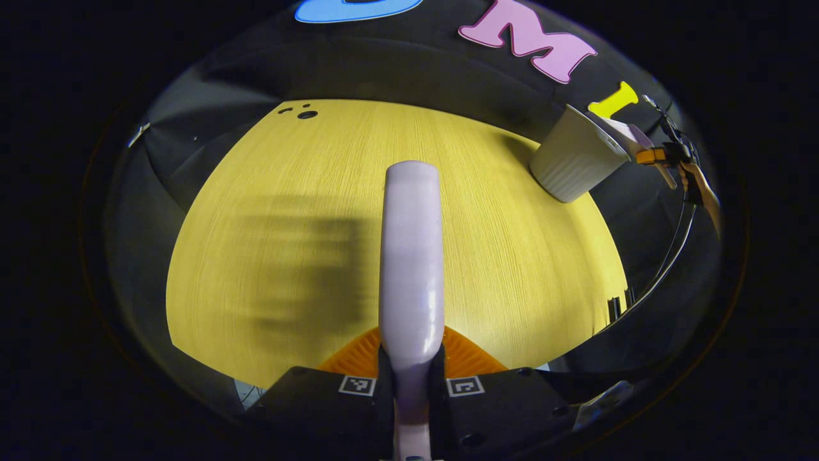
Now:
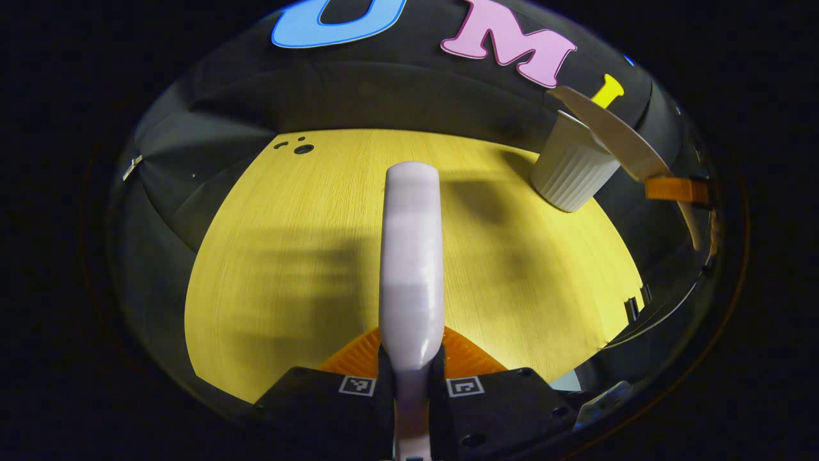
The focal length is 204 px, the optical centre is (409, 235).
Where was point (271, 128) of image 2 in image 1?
[278, 95]
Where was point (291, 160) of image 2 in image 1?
[293, 124]
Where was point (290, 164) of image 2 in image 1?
[292, 128]
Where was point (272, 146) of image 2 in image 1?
[277, 111]
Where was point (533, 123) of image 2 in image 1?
[540, 114]
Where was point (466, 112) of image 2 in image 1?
[475, 95]
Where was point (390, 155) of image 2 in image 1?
[393, 126]
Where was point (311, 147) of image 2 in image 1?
[314, 113]
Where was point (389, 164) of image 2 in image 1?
[391, 136]
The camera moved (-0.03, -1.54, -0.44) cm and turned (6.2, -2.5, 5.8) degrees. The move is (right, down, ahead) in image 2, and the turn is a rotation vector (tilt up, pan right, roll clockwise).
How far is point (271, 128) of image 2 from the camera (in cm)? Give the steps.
Match in image 1: (278, 95)
Lens distortion: too large to triangulate
Depth by eye ≈ 42.3 cm
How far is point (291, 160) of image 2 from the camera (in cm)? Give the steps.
Match in image 1: (293, 124)
Lens distortion: too large to triangulate
Depth by eye ≈ 38.3 cm
